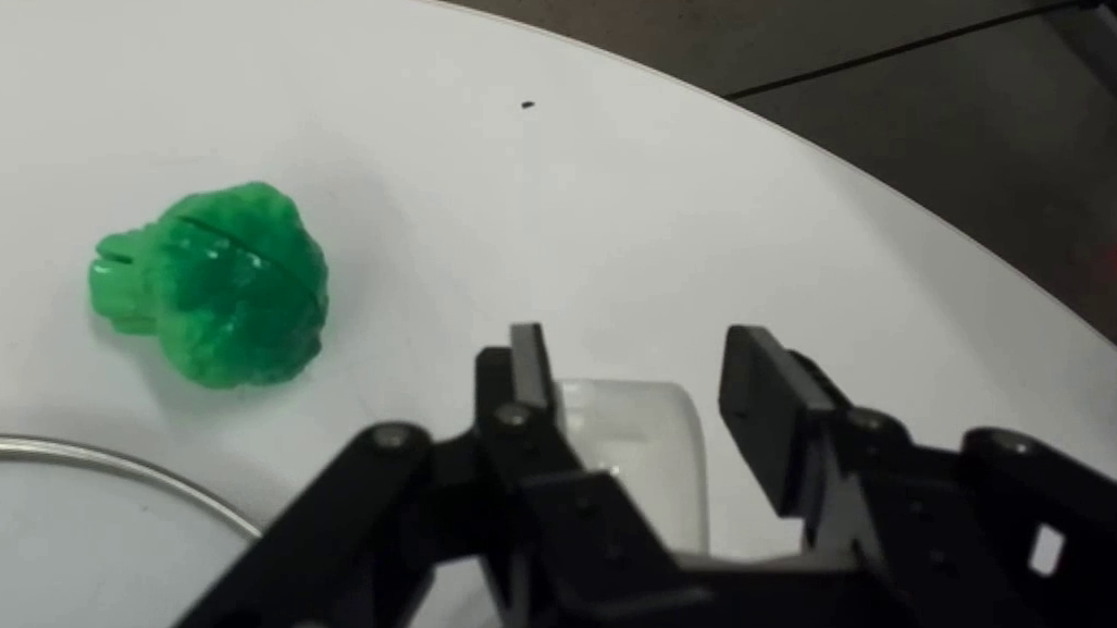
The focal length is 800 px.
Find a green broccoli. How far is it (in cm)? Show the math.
Pixel: (228, 287)
Endpoints: (169, 206), (261, 386)
Apparent size = √((261 − 169)² + (386 − 206)²) = 202 px
Actual size ≈ 5.1 cm
Depth = focal length × actual size / apparent size = 800 × 5.1 / 202 = 20.2 cm
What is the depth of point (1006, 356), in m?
0.25
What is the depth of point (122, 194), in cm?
24.8
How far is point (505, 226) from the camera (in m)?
0.25
